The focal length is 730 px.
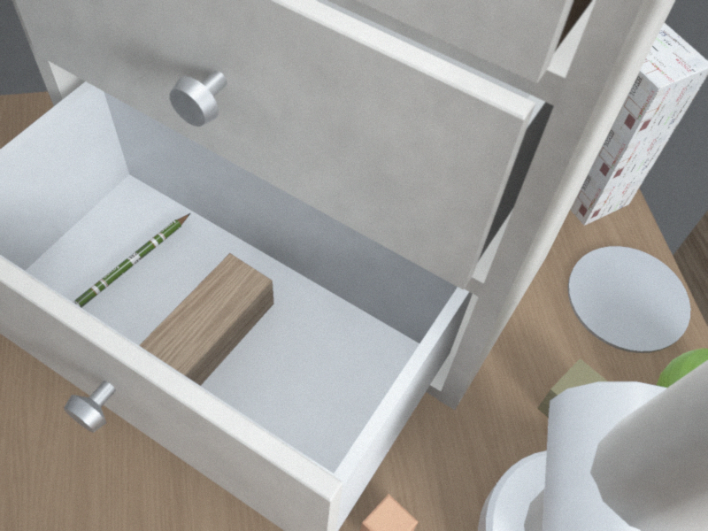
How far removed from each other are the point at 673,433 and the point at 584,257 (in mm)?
347

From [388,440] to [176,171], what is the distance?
0.28 m

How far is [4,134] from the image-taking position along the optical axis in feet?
2.26

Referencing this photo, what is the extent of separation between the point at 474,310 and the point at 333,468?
0.16 meters

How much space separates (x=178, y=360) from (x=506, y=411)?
0.25m

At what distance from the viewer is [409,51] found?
32.1 cm

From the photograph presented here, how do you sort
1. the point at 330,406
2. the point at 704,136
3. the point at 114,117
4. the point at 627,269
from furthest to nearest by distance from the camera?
the point at 704,136, the point at 627,269, the point at 114,117, the point at 330,406

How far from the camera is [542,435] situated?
558mm

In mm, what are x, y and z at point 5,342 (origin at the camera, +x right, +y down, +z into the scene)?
(-273, 61, 574)

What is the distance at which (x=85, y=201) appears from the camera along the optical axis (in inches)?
24.13

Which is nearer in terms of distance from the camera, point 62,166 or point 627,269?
point 62,166

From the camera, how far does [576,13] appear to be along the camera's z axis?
300 millimetres

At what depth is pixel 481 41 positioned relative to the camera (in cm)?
28.7

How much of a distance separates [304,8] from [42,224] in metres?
0.34

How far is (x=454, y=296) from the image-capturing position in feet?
1.54

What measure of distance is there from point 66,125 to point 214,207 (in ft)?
0.42

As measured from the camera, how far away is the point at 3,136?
0.69m

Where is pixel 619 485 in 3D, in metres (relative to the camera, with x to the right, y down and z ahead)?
(0.129, 0.107, 0.356)

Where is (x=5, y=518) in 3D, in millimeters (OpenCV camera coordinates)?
(-240, 174, 503)

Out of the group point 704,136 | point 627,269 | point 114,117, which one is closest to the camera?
point 114,117

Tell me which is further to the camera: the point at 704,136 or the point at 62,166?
the point at 704,136

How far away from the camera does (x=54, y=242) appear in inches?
23.77

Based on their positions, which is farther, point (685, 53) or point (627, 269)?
point (627, 269)
